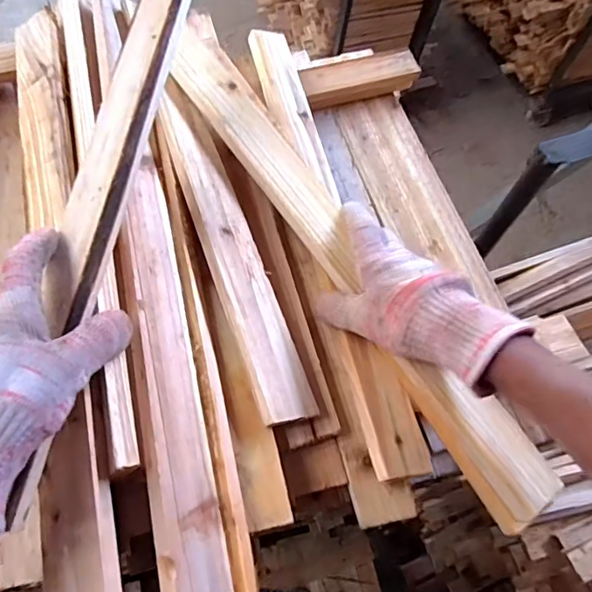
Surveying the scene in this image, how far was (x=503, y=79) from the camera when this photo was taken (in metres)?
2.485

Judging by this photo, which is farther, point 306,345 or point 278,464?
point 306,345

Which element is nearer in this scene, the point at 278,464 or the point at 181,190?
the point at 278,464

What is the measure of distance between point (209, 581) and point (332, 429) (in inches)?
5.31

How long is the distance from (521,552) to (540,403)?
615 millimetres

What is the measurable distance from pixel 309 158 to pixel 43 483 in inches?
14.07

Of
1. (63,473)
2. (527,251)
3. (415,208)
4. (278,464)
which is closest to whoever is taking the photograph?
(63,473)

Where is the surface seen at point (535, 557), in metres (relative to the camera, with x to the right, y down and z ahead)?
(0.351, 0.385, 0.814)

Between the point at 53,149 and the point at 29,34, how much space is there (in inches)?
6.10

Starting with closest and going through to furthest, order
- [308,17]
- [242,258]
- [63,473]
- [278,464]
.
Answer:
1. [63,473]
2. [278,464]
3. [242,258]
4. [308,17]

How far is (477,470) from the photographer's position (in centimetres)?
39.3

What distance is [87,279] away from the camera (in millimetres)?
330

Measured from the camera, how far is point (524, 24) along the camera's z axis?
7.232ft

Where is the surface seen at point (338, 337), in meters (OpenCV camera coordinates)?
(0.034, 0.034, 0.428)

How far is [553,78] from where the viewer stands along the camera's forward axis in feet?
7.454

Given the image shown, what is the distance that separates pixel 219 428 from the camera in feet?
1.162

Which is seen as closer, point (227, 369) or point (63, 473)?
point (63, 473)

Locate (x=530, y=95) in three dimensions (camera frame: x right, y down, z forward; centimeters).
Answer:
(105.6, -91.3, 238.4)

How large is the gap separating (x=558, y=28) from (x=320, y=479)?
2359mm

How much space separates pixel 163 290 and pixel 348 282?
14.6 cm

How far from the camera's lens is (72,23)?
1.537 feet

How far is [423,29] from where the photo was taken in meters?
2.023

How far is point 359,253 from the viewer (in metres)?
0.399
